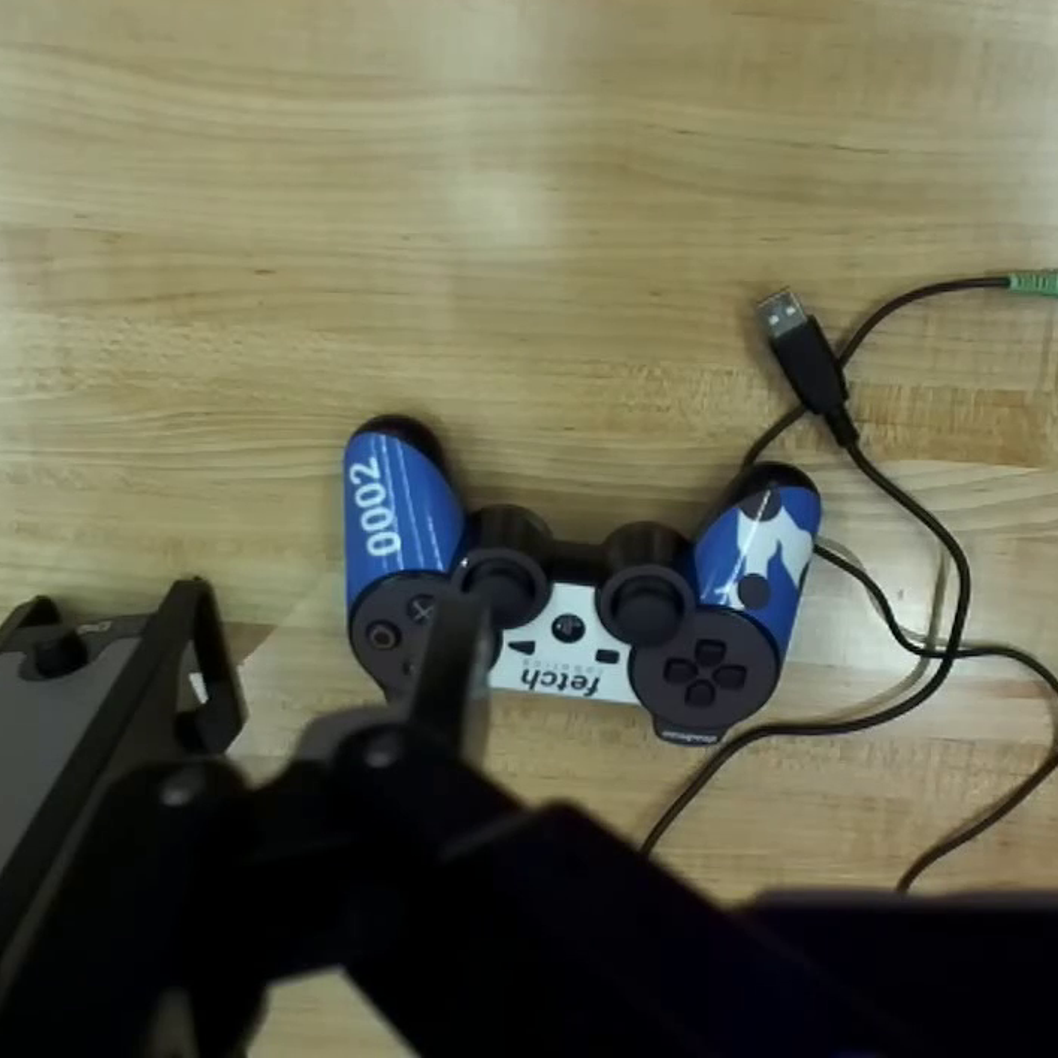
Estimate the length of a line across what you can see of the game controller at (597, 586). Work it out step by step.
True span ≈ 14.0 cm
Edge pixels: (346, 555), (795, 612)
Span in pixels = √((795 - 346)² + (612 - 555)²) = 453 px
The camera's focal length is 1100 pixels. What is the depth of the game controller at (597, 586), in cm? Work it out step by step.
Distance from the camera = focal length × true span / span in pixels = 1100 × 14.0 / 453 = 34.0 cm
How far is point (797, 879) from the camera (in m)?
0.433
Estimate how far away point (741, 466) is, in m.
0.371
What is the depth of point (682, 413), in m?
0.366
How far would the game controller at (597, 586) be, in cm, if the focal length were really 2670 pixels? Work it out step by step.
Distance from the camera = focal length × true span / span in pixels = 2670 × 14.0 / 453 = 82.5 cm
